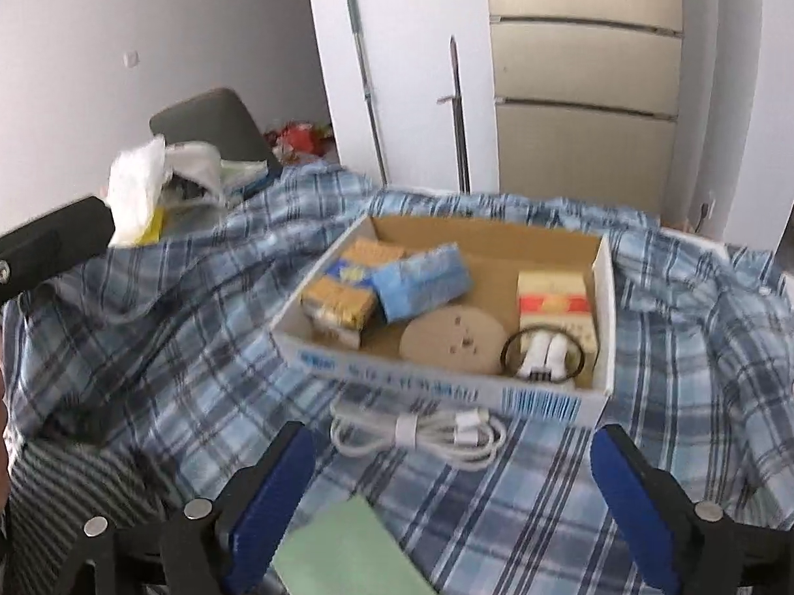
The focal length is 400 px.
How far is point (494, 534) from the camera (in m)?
0.20
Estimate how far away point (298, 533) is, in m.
0.20
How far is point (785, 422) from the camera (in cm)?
18.8
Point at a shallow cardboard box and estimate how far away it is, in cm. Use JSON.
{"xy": [496, 249], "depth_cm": 38.9}
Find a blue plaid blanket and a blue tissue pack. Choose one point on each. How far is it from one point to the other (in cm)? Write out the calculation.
Blue plaid blanket: pixel (148, 379), depth ≈ 29.5 cm
Blue tissue pack: pixel (416, 285), depth ≈ 30.5 cm
Gap in the image plane ≈ 26.9 cm
Depth gap = 30.5 - 29.5 = 1.0 cm
Straight-line distance = √(gap in the image plane² + depth gap²) = √(26.9² + 1.0²) = 26.9 cm
